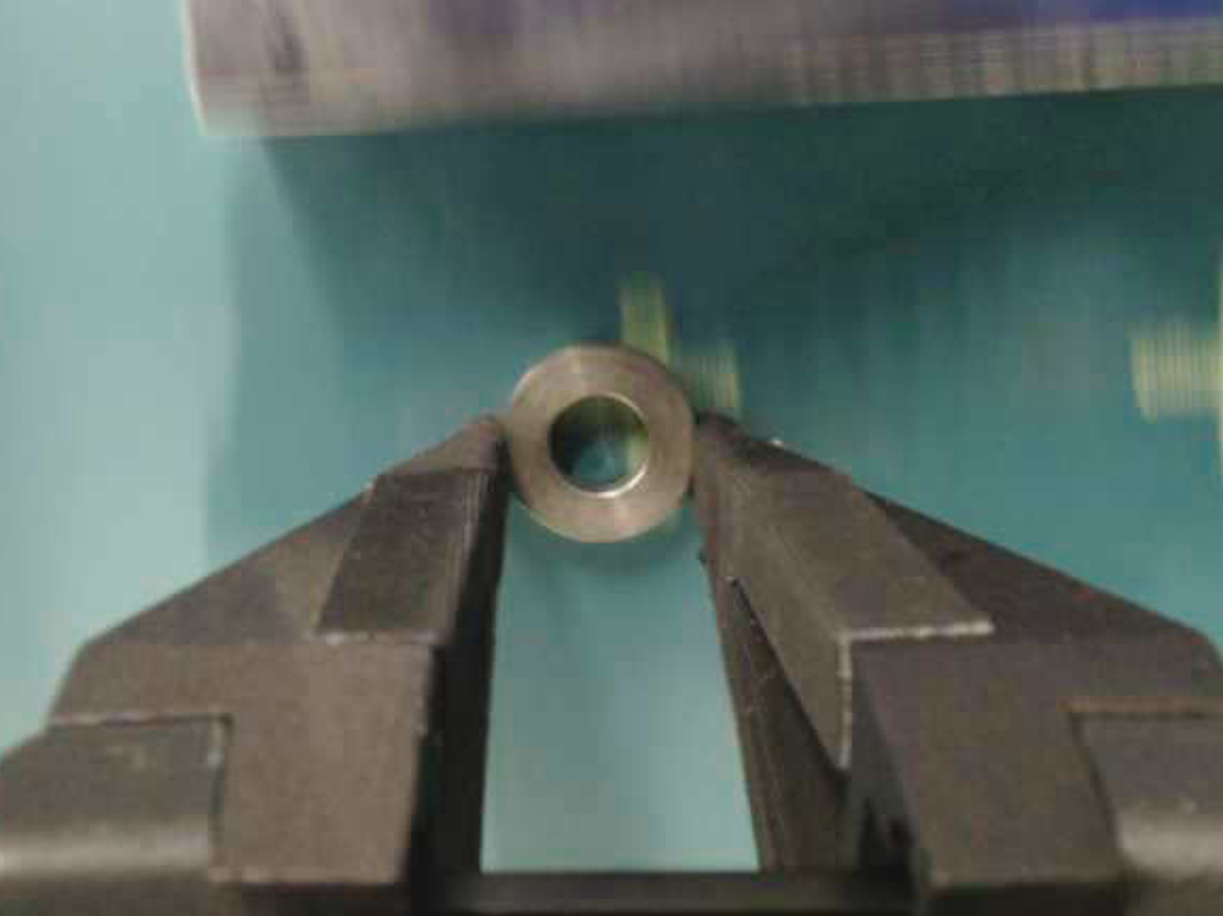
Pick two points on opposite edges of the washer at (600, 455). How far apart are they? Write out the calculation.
Actual span: about 2.3 cm
Endpoints: (594, 345), (605, 542)
Span in pixels = sqrt((605 - 594)^2 + (542 - 345)^2) = 197 px
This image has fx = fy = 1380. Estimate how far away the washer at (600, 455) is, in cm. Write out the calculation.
Depth = focal length * actual span / span in pixels = 1380 * 2.3 / 197 = 16.1 cm
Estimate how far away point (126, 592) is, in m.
0.171
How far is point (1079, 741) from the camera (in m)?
0.079
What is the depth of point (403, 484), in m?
0.127
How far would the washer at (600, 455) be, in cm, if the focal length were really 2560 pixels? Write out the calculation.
Depth = focal length * actual span / span in pixels = 2560 * 2.3 / 197 = 29.9 cm
